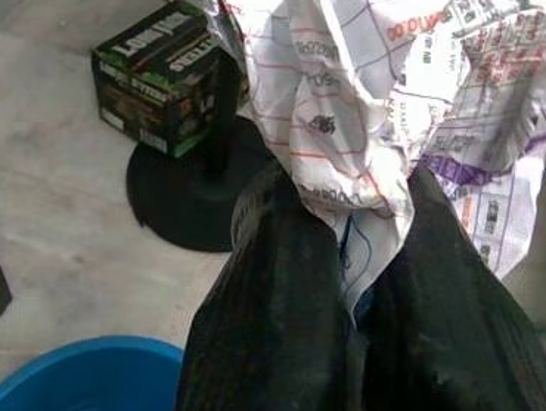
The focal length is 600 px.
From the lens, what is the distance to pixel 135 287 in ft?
2.92

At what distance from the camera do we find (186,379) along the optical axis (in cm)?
6.2

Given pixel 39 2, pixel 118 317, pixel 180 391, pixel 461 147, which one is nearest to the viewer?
pixel 180 391

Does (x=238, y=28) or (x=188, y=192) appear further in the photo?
(x=188, y=192)

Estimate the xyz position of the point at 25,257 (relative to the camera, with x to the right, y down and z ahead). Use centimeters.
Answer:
(-35.9, 7.4, 88.7)

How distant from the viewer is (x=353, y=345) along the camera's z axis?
0.07 meters

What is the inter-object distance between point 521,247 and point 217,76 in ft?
2.47

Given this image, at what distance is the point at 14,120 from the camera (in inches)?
39.70

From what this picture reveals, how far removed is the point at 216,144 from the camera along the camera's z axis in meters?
0.92

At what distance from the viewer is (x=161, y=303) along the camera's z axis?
2.890 ft

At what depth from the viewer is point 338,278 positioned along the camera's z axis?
0.06 meters

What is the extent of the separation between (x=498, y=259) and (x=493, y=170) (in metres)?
0.02

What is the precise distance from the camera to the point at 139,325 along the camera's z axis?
0.86 meters

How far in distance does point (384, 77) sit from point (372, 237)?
0.02 meters

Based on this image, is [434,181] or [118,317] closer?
[434,181]

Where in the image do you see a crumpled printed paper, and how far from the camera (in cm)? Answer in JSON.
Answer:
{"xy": [408, 14], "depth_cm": 6.2}

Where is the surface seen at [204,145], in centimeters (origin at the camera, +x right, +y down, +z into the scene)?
(-11.8, -10.3, 102.1)

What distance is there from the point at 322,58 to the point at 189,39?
38.03 inches
